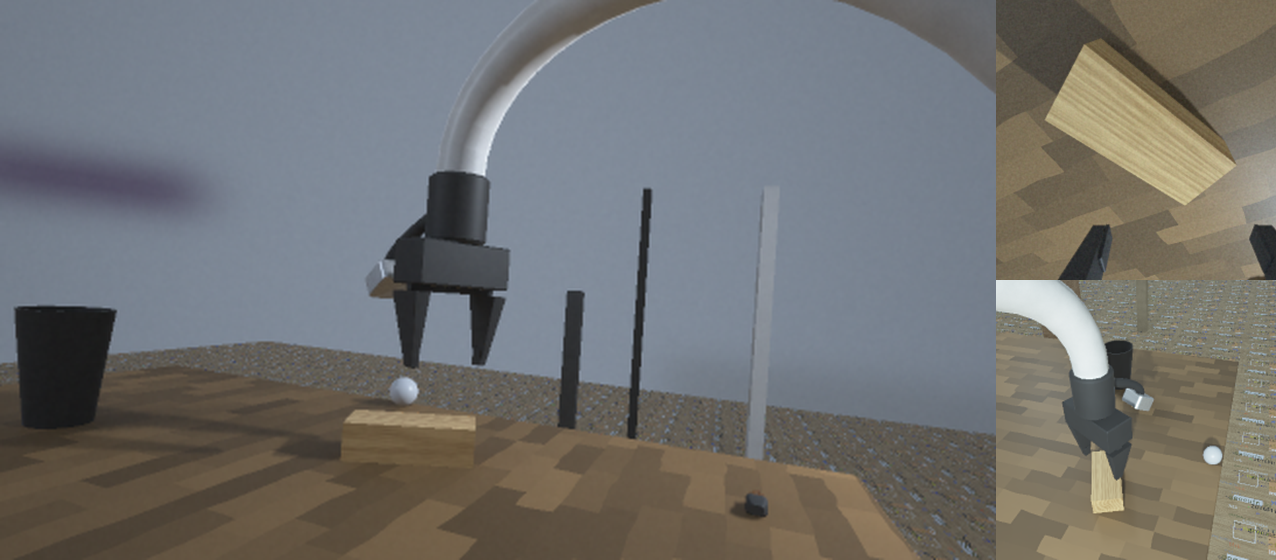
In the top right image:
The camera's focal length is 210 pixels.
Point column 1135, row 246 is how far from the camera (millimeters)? 245 millimetres
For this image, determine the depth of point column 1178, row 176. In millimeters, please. 144 millimetres
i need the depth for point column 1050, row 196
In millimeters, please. 215 millimetres
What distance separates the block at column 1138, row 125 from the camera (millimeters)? 128 millimetres
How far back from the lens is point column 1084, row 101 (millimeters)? 125 millimetres
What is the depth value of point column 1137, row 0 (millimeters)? 127 millimetres
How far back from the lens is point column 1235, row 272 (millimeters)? 256 millimetres
